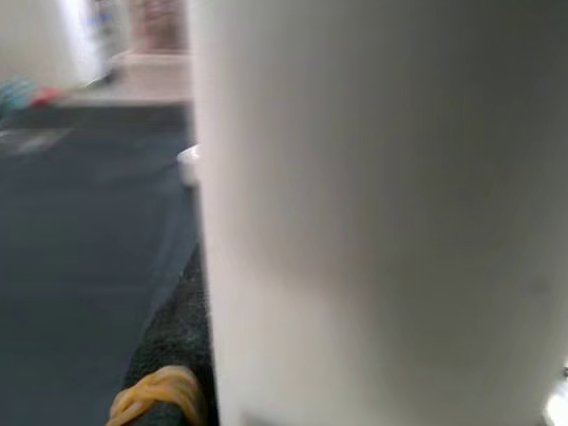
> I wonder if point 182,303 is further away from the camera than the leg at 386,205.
Yep.
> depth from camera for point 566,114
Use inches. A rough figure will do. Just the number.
2
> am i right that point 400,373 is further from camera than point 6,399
Nope.
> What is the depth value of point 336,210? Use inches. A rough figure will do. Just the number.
2
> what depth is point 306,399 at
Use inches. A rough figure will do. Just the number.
3
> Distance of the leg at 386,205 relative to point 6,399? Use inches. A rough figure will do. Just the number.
13
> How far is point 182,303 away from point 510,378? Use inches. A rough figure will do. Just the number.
2
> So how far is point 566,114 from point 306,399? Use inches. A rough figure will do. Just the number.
2
